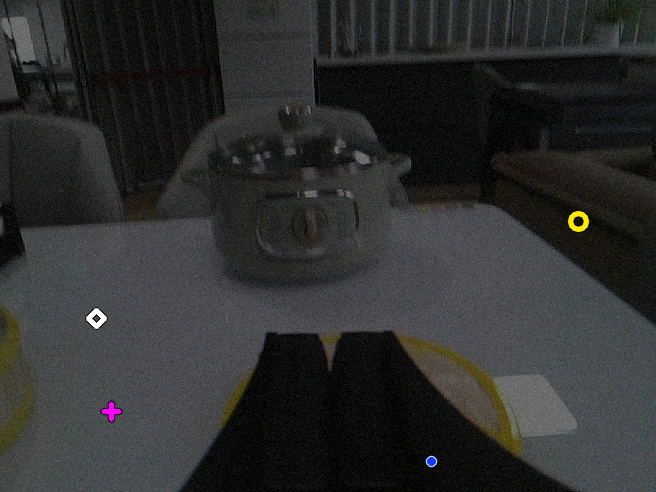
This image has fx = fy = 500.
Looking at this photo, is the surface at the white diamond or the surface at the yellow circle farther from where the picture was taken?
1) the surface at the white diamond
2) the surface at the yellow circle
2
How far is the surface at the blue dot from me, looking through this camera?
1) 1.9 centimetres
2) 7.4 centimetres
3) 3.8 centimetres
2
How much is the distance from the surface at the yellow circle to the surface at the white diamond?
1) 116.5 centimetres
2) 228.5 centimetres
1
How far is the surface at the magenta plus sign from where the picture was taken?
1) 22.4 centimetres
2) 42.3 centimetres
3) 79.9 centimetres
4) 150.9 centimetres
2
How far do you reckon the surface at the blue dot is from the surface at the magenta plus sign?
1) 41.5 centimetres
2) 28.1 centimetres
1
